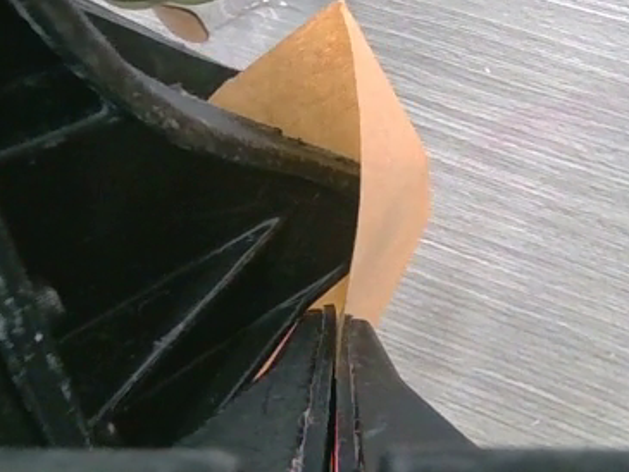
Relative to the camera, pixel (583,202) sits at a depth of 0.382 meters.
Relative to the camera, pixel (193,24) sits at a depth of 0.345 meters.
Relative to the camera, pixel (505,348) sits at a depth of 0.369 meters.
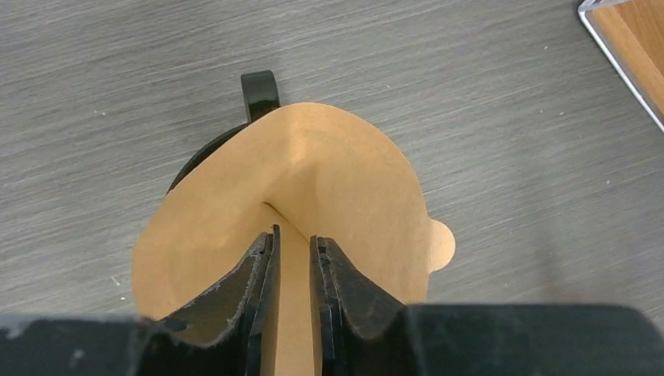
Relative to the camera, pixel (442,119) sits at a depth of 0.397 meters.
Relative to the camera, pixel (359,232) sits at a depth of 0.165 meters.
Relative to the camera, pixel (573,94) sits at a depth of 0.419 meters.
